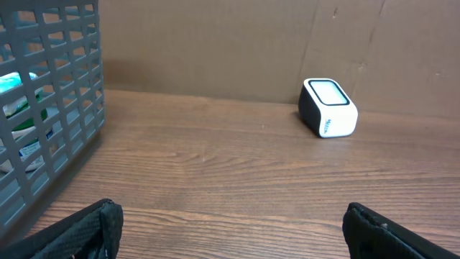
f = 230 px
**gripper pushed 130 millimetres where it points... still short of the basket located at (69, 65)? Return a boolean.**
true

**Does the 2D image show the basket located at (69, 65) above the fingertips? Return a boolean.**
True.

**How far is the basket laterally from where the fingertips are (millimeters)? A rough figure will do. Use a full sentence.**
The off-center distance of the basket from the gripper centerline is 191 millimetres to the left.

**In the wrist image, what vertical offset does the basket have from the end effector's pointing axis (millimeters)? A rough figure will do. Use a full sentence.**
Seen from the wrist camera, the basket sits off the gripper axis vertically, at 20 millimetres up.

